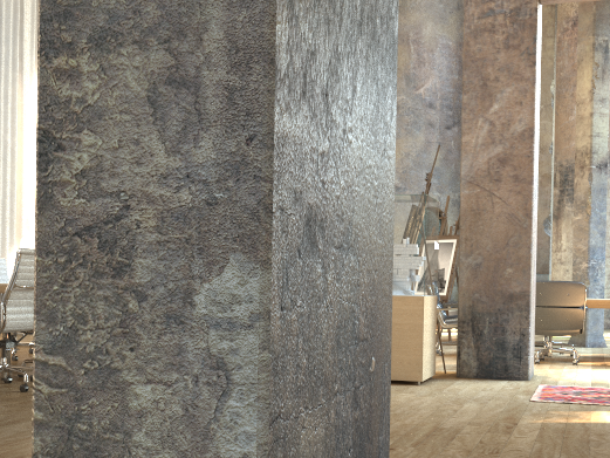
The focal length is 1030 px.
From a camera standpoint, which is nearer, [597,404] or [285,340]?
[285,340]

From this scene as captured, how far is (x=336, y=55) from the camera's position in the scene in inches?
84.2

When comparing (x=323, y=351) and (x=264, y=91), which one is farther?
(x=323, y=351)

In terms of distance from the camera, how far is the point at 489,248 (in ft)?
30.2

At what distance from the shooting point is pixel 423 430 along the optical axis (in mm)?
5715

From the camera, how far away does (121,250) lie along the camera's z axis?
1.77 meters

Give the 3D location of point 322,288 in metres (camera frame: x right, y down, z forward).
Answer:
(0.03, 0.12, 2.04)

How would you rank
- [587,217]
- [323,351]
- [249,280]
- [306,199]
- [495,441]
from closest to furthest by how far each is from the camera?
[249,280], [306,199], [323,351], [495,441], [587,217]

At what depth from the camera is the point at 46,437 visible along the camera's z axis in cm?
179

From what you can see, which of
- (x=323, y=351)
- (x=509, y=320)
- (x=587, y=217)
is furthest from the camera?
(x=587, y=217)

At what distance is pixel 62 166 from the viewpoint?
1.81m

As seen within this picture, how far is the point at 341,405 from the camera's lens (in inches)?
86.5

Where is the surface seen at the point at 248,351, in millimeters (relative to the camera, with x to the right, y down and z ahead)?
(-93, 204, 1696)

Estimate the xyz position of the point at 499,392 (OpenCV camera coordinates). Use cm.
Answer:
(147, 125, 795)

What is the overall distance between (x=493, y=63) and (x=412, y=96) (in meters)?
14.3

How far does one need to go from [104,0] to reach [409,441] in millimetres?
3903

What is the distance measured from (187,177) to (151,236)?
12 cm

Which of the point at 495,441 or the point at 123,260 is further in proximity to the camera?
the point at 495,441

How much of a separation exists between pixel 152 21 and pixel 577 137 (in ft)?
46.0

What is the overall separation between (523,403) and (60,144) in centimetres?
594

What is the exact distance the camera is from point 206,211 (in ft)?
5.68

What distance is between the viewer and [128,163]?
177 centimetres

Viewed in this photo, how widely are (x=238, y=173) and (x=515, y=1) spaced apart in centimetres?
804
